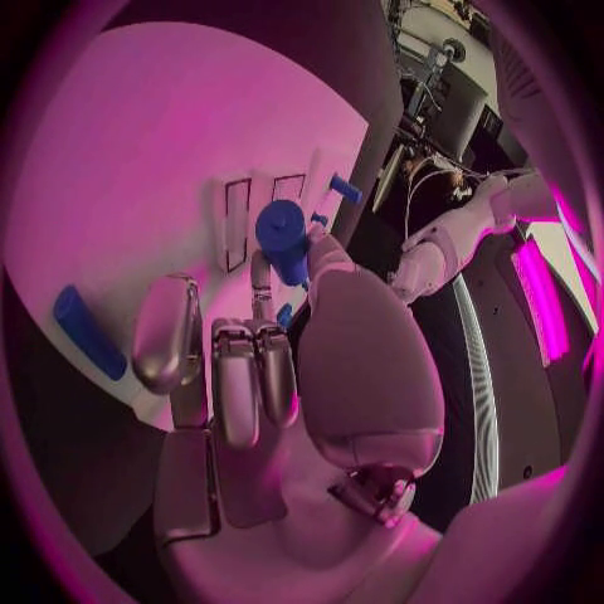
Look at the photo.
Give me the depth of the surface at (x=371, y=137).
1. 897mm
2. 269mm
3. 491mm
Answer:
2
The surface at (x=219, y=254) — depth?
1. 113mm
2. 164mm
3. 78mm
4. 54mm
Answer:
1
Checking: how far is the surface at (x=233, y=191) from my camera right now?
1. 158mm
2. 86mm
Answer:
2
Need the closer of the surface at (x=225, y=184) and the surface at (x=237, y=305) to the camera.
1. the surface at (x=237, y=305)
2. the surface at (x=225, y=184)
Answer:
2
I'm trying to tell which is farther from the camera, the surface at (x=441, y=222) or the surface at (x=247, y=295).
1. the surface at (x=247, y=295)
2. the surface at (x=441, y=222)
Answer:
2
how far between the surface at (x=233, y=191) and the surface at (x=247, y=295)
1. 109mm
2. 64mm
3. 22mm
4. 37mm
Answer:
1
